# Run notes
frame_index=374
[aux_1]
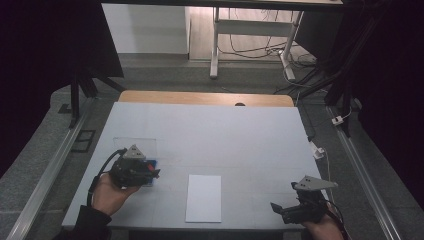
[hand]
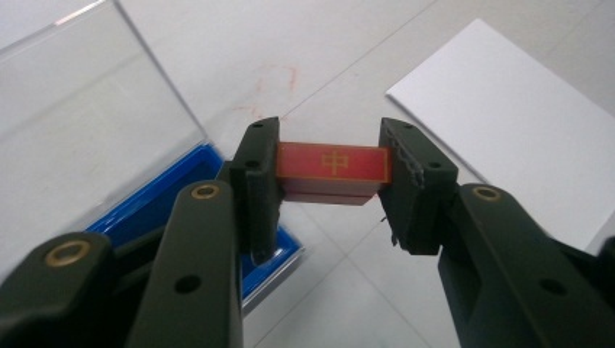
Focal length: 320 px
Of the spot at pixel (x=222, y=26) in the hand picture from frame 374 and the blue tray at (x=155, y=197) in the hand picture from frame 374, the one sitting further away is the spot at pixel (x=222, y=26) in the hand picture from frame 374.
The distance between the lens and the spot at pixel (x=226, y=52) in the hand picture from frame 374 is 9.0 in.
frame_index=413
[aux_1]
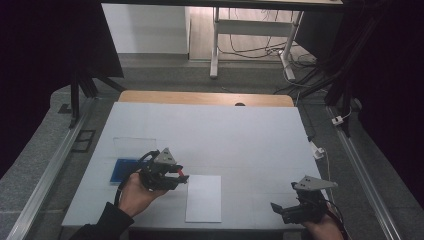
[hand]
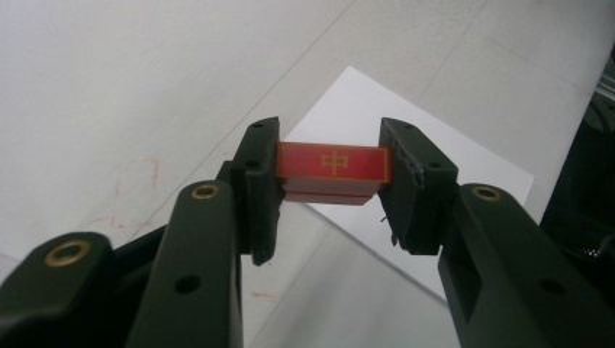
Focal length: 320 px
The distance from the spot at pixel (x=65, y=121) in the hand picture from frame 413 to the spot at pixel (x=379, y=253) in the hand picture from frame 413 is 8.8 in.
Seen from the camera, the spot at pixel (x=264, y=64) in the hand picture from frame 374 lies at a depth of 8.9 in.
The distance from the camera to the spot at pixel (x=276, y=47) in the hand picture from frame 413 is 9.6 in.
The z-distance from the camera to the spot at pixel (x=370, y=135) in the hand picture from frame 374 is 8.3 in.
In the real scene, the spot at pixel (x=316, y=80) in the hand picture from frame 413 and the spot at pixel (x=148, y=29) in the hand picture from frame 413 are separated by 5.4 in, point to point.
